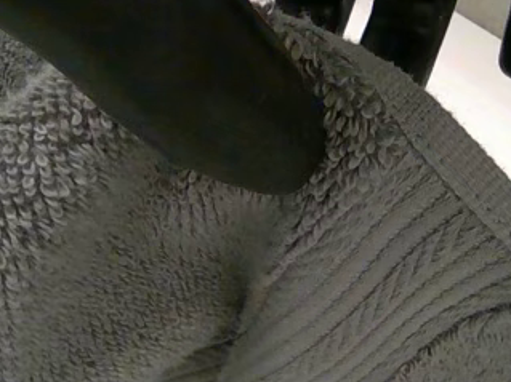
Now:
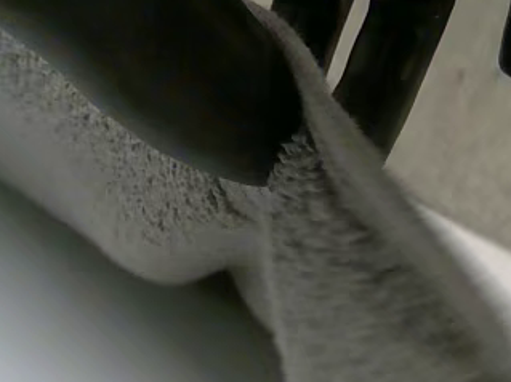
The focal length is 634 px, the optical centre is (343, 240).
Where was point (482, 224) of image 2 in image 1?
out of view
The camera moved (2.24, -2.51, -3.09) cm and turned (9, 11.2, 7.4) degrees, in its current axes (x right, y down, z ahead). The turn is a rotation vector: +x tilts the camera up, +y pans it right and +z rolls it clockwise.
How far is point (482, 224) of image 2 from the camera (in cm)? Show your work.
Match in image 1: out of view, so can't triangulate
Depth by eye ≈ 70.0 cm
